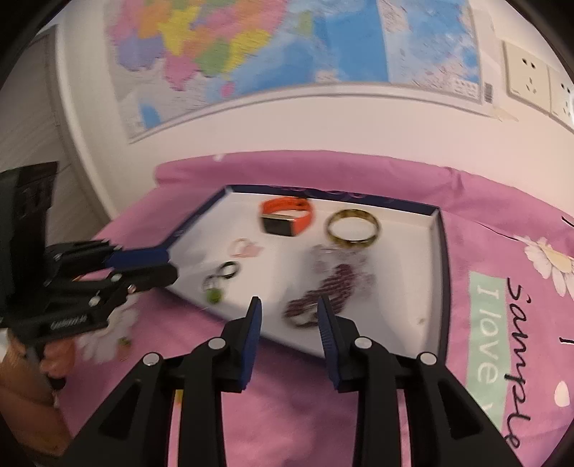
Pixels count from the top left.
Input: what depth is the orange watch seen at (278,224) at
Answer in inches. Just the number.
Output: 9.6
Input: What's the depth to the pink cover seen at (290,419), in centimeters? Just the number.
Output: 11.6
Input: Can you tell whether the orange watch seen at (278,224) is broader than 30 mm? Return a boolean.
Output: True
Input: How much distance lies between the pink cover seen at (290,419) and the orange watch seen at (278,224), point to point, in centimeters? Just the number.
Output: 19.2
